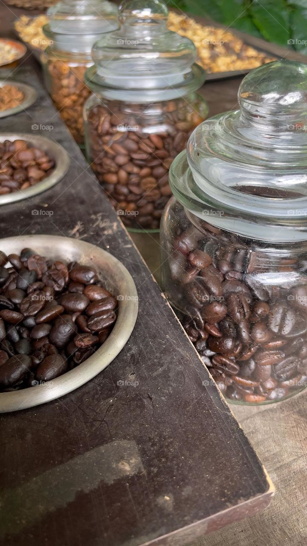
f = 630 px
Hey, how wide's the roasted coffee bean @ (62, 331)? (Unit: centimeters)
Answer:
Width-wise, the roasted coffee bean @ (62, 331) comes in at 0.8 centimetres.
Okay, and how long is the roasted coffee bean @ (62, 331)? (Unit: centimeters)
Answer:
Physically, the roasted coffee bean @ (62, 331) is about 1.3 centimetres in length.
